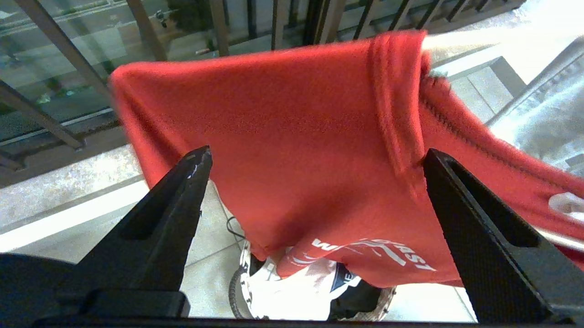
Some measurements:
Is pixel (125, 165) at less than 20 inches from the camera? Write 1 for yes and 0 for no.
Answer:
0
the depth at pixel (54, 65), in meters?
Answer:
0.542
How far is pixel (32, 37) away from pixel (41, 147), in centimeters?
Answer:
33.1
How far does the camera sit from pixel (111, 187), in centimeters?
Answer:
75.9
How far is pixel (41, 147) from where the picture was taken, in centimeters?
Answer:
70.0
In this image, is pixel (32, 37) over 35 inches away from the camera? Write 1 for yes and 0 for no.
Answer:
0
